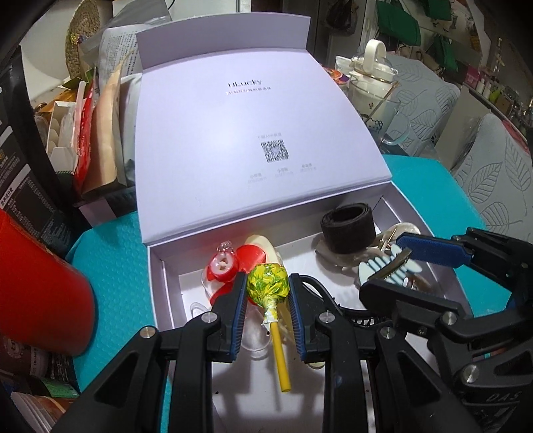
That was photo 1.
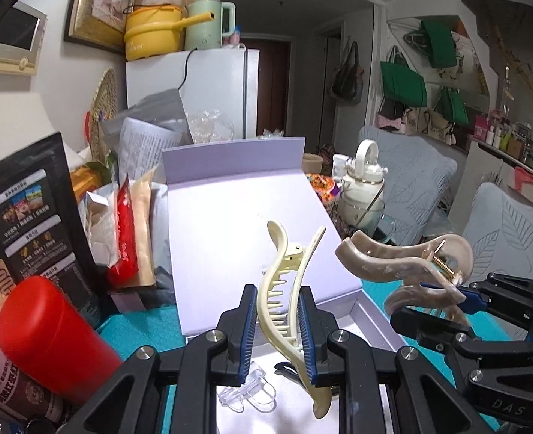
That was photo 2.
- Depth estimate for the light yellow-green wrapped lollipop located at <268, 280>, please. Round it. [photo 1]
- 10 cm
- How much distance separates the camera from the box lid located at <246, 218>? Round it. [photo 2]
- 30 cm
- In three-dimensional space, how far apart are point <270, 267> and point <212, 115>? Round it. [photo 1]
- 13 cm
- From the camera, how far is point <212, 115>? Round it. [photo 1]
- 15 cm
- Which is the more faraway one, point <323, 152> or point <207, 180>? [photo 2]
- point <323, 152>
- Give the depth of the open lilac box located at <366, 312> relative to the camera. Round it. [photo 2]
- 26 cm
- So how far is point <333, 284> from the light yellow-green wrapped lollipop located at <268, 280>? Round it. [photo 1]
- 9 cm
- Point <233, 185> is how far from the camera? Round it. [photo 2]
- 34 cm
